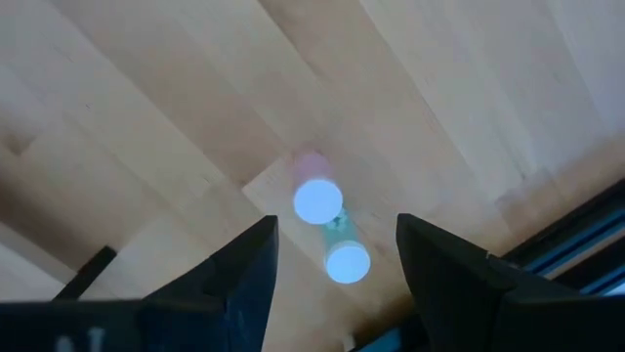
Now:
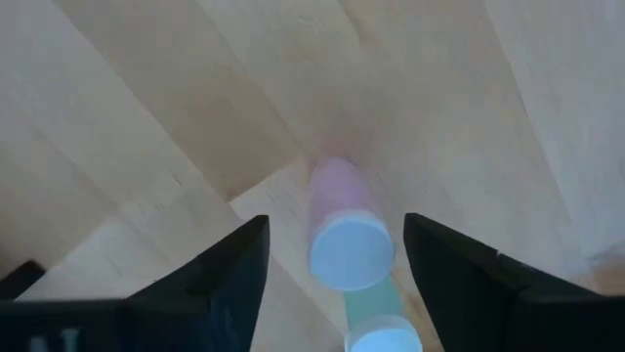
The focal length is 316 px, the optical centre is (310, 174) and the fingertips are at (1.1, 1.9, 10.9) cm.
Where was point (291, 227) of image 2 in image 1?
[285, 201]
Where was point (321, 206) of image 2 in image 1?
[301, 181]
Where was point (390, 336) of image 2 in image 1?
[352, 252]
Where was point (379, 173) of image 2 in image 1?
[340, 156]
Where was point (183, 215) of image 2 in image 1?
[211, 202]
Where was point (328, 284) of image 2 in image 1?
[308, 219]
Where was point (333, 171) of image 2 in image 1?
[307, 158]
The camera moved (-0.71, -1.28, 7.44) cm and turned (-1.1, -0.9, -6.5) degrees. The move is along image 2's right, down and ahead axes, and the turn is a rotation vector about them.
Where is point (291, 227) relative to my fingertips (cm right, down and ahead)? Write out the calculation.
Match in image 1: (285, 201)
Lens distortion: small
With the camera's turn undone = (285, 201) rotated by (1.1, 0.9, 6.5) degrees = (287, 192)
Shift in y = 192 - 227 = -35 px
Pixels from centre = 192 - 174 = 18 px
Depth = (focal length * move down - pixels from centre * move ahead) / shift = (316 * (-1.28) - 18 * 7.44) / (-35) = (-404.48 - 133.92) / (-35) = -538.4 / (-35) = 15.4 cm
Right of the camera = (x - centre x) * depth / focal length = (291 - 310) * 15.4 / 316 = -0.9 cm
Down from the camera = (y - centre y) * depth / focal length = (227 - 174) * 15.4 / 316 = 2.6 cm
From the fingertips = (right, down, depth) - fingertips = (-0.9, 2.6, 15.4) - (1.1, 1.9, 10.9) = (-2.0, 0.7, 4.5) cm
If I closed now, would that point be between the fingertips? no
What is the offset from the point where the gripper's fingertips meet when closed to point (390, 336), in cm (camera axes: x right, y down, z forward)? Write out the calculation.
Match in image 1: (352, 252)
Lens distortion: small
With the camera's turn undone = (352, 252) rotated by (1.1, 0.9, 6.5) degrees = (348, 250)
Shift in y = 250 - 336 = -86 px
Pixels from centre = 250 - 174 = 76 px
Depth = (focal length * move down - pixels from centre * move ahead) / shift = (316 * (-1.28) - 76 * 7.44) / (-86) = (-404.48 - 565.44) / (-86) = -969.92 / (-86) = 11.3 cm
Right of the camera = (x - centre x) * depth / focal length = (390 - 310) * 11.3 / 316 = 2.9 cm
Down from the camera = (y - centre y) * depth / focal length = (336 - 174) * 11.3 / 316 = 5.8 cm
From the fingertips = (right, down, depth) - fingertips = (2.9, 5.8, 11.3) - (1.1, 1.9, 10.9) = (1.8, 3.9, 0.4) cm
If I closed now, would that point be between the fingertips? no
